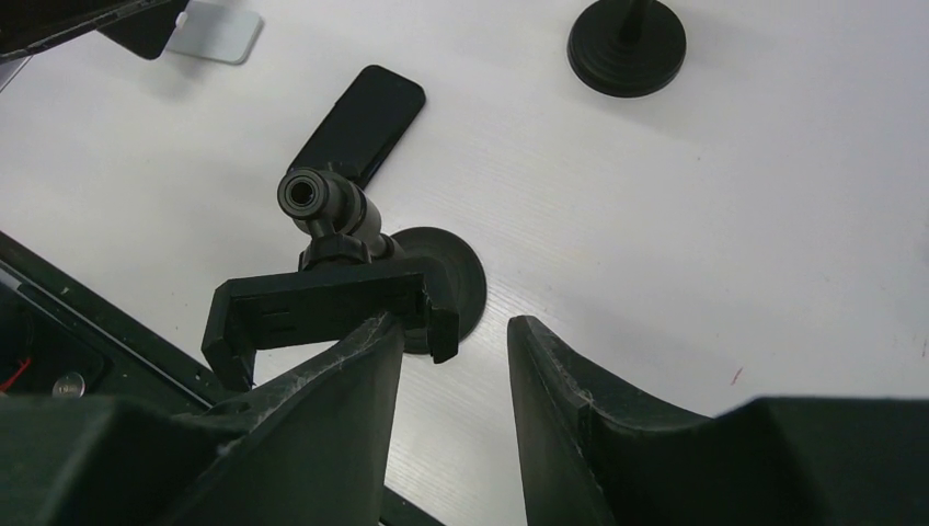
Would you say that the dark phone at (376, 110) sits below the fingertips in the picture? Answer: no
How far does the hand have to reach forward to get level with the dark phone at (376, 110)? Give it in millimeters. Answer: 327 millimeters
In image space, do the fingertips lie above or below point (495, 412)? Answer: above
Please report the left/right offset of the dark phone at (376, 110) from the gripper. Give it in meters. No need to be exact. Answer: 0.08 meters left
